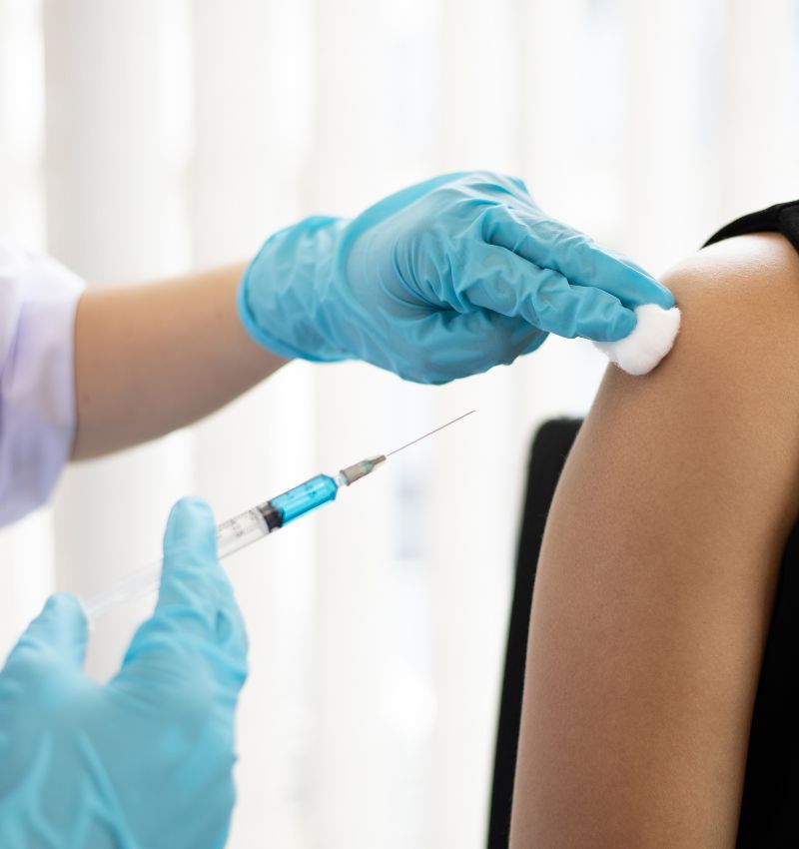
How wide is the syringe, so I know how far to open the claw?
1.2 centimetres
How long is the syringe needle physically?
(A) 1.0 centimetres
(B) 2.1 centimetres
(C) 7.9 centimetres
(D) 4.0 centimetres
D
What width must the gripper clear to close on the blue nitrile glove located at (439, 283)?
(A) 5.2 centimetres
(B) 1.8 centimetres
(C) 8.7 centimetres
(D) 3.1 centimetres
C
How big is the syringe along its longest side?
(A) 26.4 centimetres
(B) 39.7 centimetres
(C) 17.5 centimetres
C
